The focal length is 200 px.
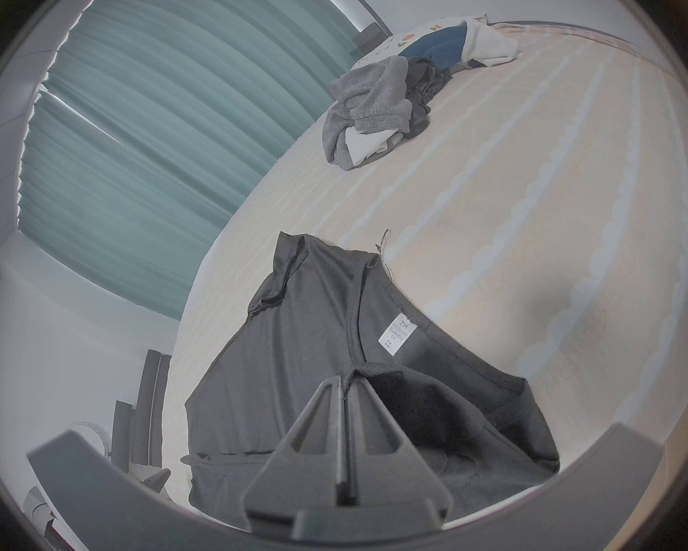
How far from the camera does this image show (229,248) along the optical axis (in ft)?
2.523

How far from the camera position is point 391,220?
0.741ft

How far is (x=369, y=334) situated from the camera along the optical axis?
17.7 cm

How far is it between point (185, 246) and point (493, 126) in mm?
2011

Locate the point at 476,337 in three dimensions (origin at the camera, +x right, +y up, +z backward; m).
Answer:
(0.096, -0.044, -0.123)

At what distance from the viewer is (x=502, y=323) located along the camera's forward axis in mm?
114

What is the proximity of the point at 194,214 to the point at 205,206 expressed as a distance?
117 mm

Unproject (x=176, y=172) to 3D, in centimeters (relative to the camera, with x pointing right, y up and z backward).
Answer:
(-120.7, 74.9, -104.5)

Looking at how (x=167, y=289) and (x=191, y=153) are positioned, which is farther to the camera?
(x=167, y=289)

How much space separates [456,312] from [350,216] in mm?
198

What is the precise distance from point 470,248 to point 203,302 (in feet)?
3.029

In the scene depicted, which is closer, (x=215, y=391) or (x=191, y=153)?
(x=215, y=391)

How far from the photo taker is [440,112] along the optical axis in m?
0.261

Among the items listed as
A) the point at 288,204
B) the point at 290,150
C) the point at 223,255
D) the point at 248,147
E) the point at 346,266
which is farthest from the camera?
the point at 248,147

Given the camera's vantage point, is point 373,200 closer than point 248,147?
Yes

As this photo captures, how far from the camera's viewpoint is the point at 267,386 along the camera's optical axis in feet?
0.740

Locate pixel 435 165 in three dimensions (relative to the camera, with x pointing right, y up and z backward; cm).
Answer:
(11.7, 13.9, -21.9)

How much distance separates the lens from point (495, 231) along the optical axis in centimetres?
14.3

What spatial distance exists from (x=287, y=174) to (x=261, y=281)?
19.65 inches

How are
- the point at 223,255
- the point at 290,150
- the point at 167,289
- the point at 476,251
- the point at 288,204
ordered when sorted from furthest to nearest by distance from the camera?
the point at 167,289 > the point at 290,150 > the point at 223,255 > the point at 288,204 > the point at 476,251

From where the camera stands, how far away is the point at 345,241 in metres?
0.264

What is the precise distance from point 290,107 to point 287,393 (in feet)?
5.066

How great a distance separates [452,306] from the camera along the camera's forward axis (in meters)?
0.144
